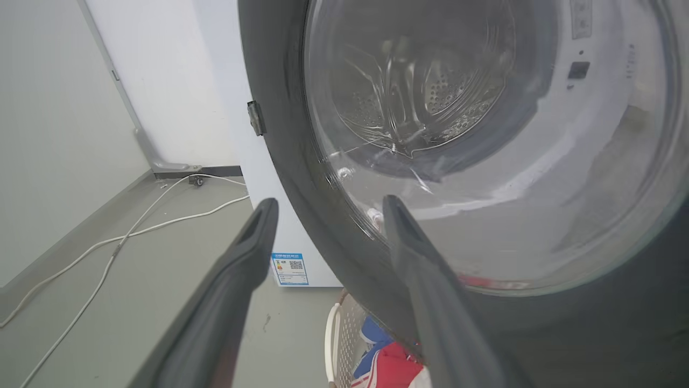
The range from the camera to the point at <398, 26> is 34.9 cm.
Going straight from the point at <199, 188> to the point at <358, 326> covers 91.9 cm.
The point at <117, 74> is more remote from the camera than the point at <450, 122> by 51.8 cm.
